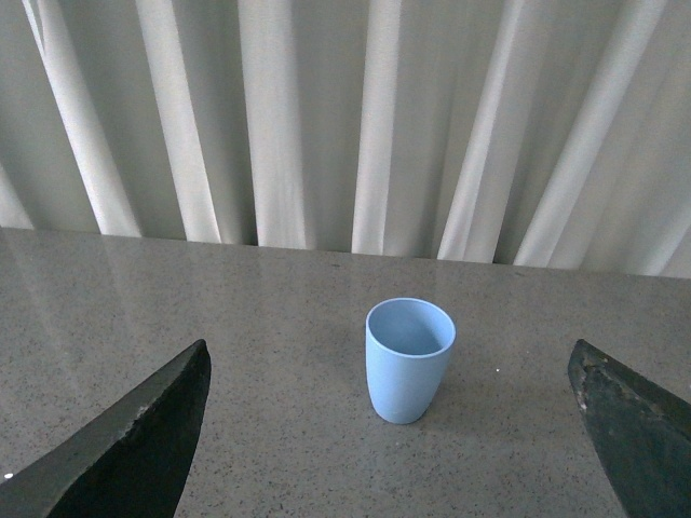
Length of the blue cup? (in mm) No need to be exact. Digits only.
117
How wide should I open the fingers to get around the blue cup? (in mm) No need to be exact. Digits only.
71
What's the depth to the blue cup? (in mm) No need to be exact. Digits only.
348
